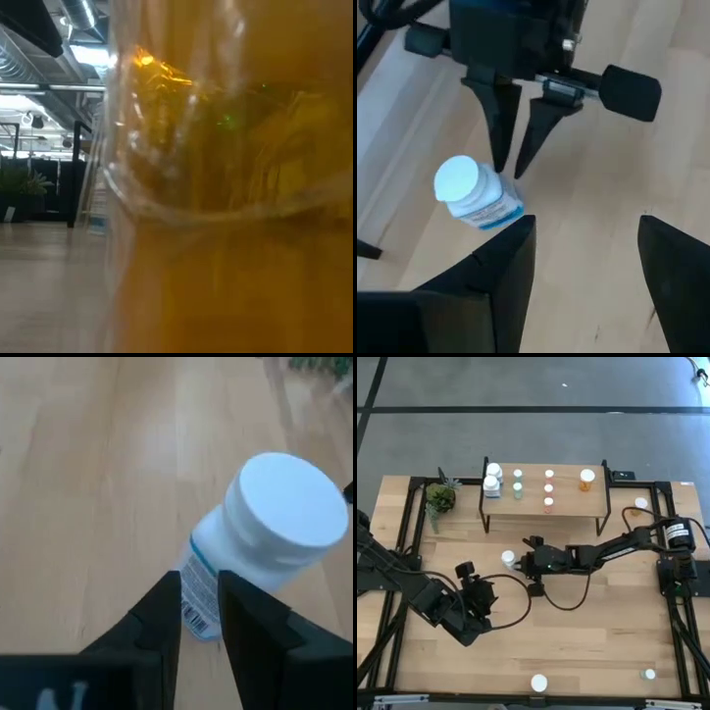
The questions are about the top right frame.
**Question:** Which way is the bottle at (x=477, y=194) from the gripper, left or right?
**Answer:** Left.

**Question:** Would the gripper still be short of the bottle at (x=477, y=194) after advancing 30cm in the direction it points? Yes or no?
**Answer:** No.

